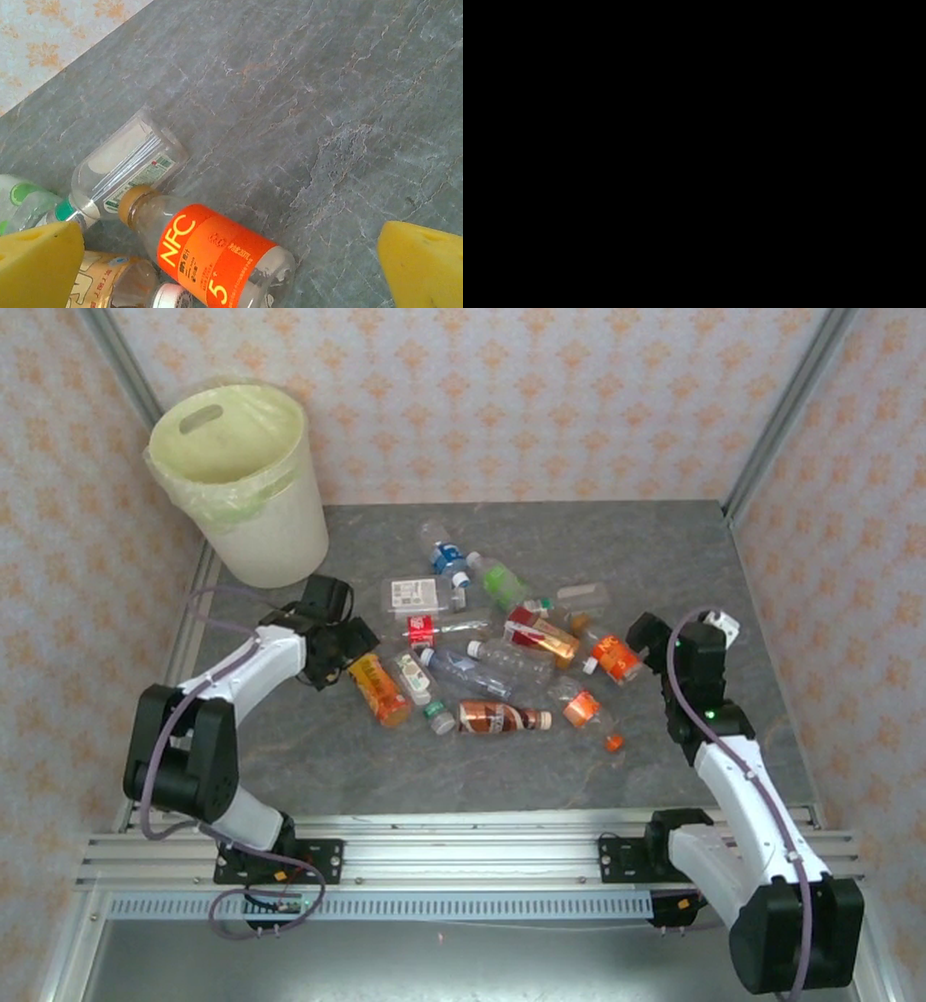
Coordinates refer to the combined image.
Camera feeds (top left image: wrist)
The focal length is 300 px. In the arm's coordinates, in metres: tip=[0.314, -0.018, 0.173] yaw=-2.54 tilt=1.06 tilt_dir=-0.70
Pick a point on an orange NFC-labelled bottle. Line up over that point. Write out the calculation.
Orange NFC-labelled bottle: at (211, 251)
Going straight down, the gripper lands at: (322, 273)
Error right in the picture ≈ -0.059 m
Error up in the picture ≈ 0.011 m
Picture right, in the arm's axes = (cos(yaw), sin(yaw)) = (cos(-2.54), sin(-2.54)) = (-0.824, -0.566)
Picture up, in the arm's axes = (-sin(yaw), cos(yaw)) = (0.566, -0.824)
Move = error right * picture right + error up * picture up = -0.059 * (-0.824, -0.566) + 0.011 * (0.566, -0.824) = (0.055, 0.024) m
New position = tip + move = (0.314, -0.018) + (0.055, 0.024) = (0.369, 0.006) m
Distance to move = sqrt(0.055^2 + 0.024^2) = 0.060 m
Lined up already (within 0.02 m)? 0.060 >= 0.02, so no
